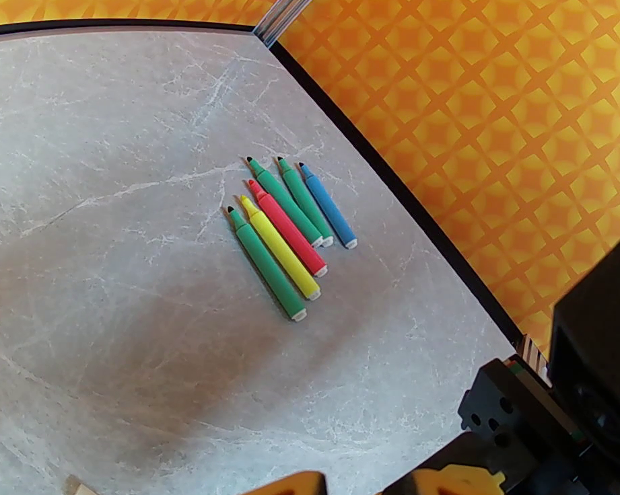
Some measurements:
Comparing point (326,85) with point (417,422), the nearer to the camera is point (417,422).
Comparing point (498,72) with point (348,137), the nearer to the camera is point (498,72).
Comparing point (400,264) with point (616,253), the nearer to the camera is point (616,253).
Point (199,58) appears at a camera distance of fifty-five centimetres.
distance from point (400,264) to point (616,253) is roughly fifty centimetres
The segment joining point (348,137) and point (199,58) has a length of twenty-eight centimetres.
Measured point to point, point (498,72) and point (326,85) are thirty centimetres apart.
